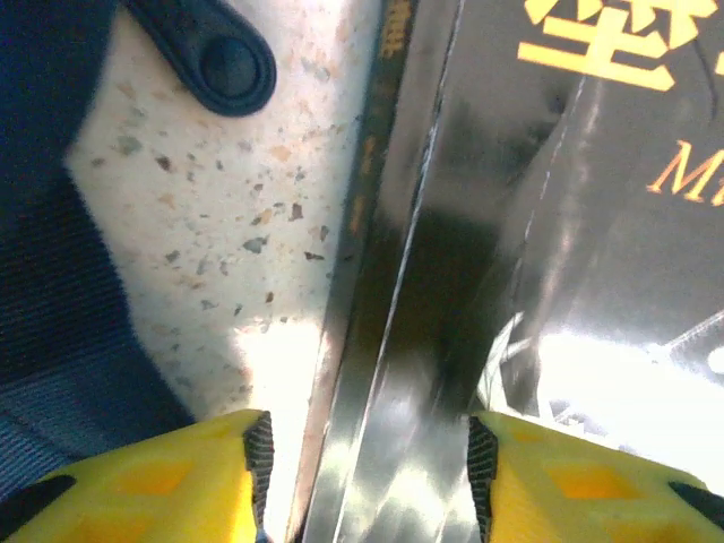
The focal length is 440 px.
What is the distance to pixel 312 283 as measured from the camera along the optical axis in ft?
0.297

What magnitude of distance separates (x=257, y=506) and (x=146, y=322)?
42 millimetres

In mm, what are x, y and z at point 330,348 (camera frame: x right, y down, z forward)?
(-7, 17, 99)

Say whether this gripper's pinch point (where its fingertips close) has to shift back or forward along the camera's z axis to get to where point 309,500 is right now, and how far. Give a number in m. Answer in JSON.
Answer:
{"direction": "forward", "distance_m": 0.024}

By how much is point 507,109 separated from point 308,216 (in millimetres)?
42

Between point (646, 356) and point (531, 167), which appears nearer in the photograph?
point (531, 167)

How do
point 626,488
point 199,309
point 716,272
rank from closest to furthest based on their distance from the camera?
1. point 626,488
2. point 199,309
3. point 716,272

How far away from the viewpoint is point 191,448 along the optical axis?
0.237ft

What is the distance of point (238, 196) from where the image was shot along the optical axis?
7.8cm

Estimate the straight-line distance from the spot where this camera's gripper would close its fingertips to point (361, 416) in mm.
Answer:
8

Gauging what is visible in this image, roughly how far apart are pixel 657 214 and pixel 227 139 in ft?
0.306

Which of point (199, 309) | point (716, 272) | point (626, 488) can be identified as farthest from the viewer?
point (716, 272)

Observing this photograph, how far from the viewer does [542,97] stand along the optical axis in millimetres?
81

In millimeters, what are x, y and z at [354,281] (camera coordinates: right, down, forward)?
(-2, 2, 91)

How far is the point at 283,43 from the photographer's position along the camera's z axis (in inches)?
2.78

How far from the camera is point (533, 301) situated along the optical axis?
98 millimetres

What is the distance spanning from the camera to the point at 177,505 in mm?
57

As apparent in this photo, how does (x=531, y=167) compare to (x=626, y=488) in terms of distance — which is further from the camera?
(x=531, y=167)

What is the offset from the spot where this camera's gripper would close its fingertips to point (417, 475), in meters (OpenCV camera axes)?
(0.013, 0.017, 0.017)

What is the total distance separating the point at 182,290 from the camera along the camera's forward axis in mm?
81

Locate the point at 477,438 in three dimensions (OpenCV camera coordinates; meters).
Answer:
(0.023, 0.033, 0.087)

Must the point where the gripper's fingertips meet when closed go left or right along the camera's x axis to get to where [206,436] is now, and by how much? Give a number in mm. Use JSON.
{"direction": "left", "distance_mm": 28}

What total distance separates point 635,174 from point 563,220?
0.019 m

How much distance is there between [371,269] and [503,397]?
4.9cm

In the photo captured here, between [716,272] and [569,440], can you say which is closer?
[569,440]

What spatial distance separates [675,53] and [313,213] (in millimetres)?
77

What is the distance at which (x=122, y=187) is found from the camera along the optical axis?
2.77 inches
